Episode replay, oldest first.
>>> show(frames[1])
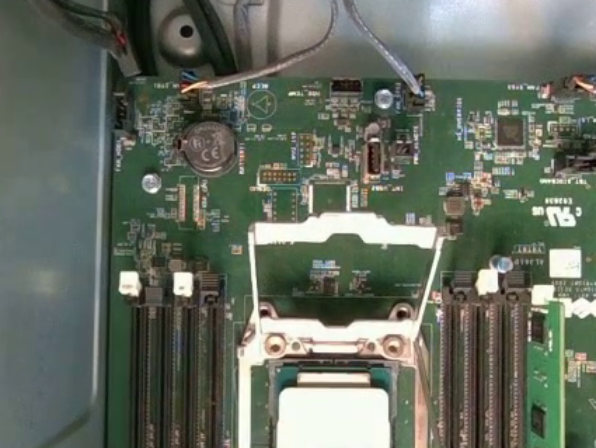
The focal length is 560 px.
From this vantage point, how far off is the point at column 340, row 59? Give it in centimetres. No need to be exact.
~25 centimetres

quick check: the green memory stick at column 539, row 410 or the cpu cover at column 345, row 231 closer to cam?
The cpu cover

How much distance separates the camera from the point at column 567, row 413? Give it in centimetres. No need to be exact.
~22 centimetres

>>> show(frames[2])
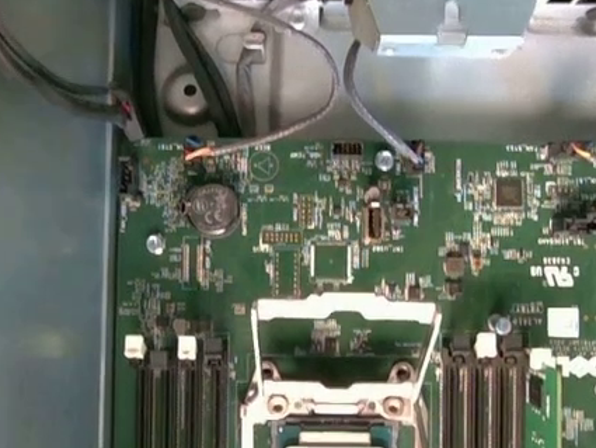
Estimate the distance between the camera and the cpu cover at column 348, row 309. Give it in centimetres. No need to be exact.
~22 centimetres

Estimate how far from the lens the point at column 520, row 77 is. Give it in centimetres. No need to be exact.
~25 centimetres

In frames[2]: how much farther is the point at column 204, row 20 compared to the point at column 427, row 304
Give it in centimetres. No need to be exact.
~3 centimetres

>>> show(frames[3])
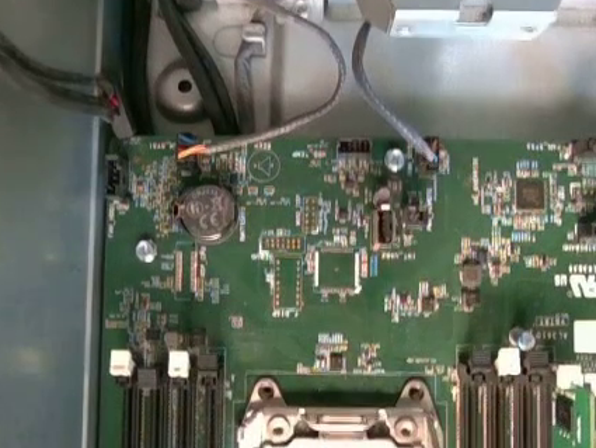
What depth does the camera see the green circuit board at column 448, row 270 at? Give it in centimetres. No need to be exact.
~21 centimetres

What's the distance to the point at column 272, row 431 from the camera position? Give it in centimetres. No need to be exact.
~20 centimetres

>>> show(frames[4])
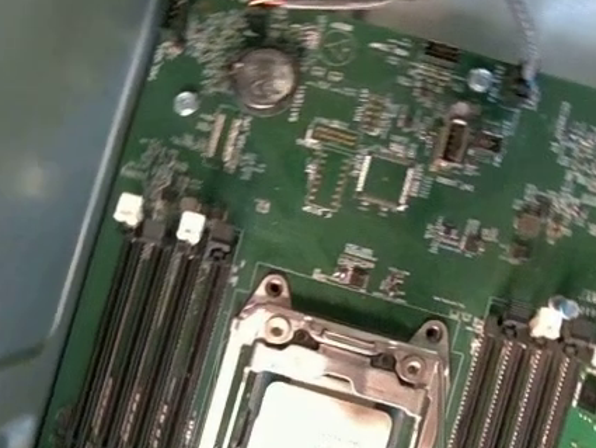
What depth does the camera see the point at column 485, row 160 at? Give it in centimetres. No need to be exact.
~19 centimetres

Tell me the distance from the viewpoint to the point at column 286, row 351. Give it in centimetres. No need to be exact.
~18 centimetres

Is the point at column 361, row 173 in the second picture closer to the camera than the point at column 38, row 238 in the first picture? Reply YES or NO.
NO

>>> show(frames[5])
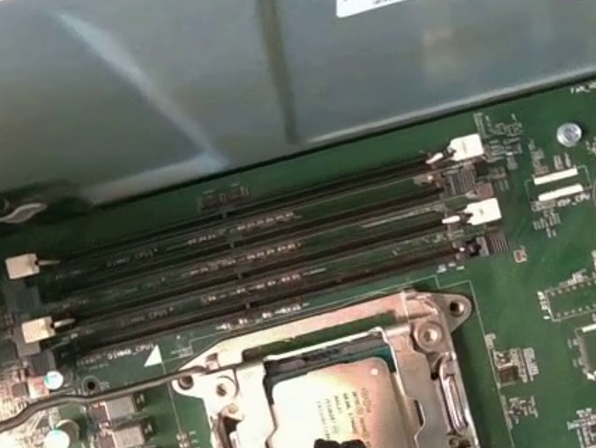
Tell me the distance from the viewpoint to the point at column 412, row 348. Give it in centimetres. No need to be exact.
~18 centimetres

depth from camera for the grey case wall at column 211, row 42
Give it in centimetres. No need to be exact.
~9 centimetres

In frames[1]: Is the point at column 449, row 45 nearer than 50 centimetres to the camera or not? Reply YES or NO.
YES

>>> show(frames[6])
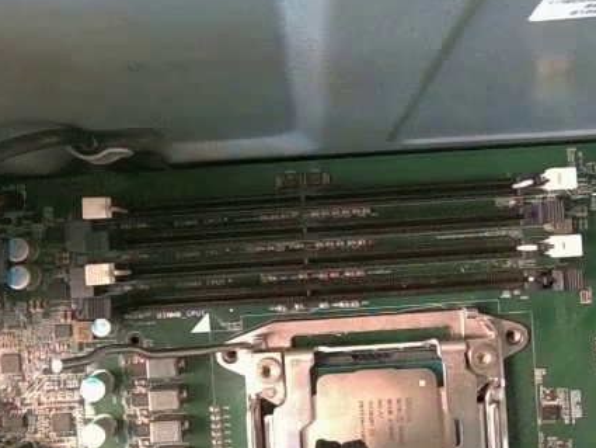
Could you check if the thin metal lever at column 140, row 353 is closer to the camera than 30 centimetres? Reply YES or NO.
YES

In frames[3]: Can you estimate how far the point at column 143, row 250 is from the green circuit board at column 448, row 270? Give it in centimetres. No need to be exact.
~12 centimetres

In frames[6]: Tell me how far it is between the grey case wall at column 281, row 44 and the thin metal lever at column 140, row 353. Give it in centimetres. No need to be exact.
~12 centimetres

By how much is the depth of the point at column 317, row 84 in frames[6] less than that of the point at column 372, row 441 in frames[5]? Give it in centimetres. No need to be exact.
6 centimetres

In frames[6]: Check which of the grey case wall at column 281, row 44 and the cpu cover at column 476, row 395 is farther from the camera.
The cpu cover

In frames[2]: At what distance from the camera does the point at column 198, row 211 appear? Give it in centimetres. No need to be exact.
~23 centimetres

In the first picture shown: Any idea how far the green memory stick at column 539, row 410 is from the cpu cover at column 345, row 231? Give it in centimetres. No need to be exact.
~11 centimetres

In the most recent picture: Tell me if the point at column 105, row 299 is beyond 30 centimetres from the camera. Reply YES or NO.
NO

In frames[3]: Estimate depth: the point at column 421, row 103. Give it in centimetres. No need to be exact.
~23 centimetres

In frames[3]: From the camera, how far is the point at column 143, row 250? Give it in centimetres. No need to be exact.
~21 centimetres

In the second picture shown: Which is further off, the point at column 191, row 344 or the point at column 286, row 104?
The point at column 286, row 104

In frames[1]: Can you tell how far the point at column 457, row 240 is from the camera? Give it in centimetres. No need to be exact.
~22 centimetres

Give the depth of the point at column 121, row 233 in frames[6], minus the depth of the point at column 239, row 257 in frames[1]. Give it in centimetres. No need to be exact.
-4 centimetres

